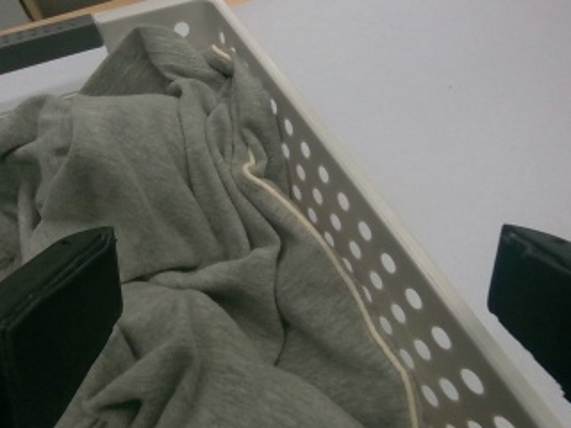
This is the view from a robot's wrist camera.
Kindly provide the distance between the point at (141, 400) and the point at (197, 104). Give it in centimetres. Roughly 13.0 cm.
From the camera, how far is the point at (70, 131) in centimetres? Roughly 15.3 cm.
Give the depth of the point at (91, 106) relative to the camera. Give it in centimetres. Roughly 15.8 cm.
Give an estimate of the distance between the point at (477, 115) and the point at (307, 280). Give it in centimetres. Roughly 20.5 cm.
Depth reading at the point at (197, 104) in centimetres? Roughly 18.7 cm.
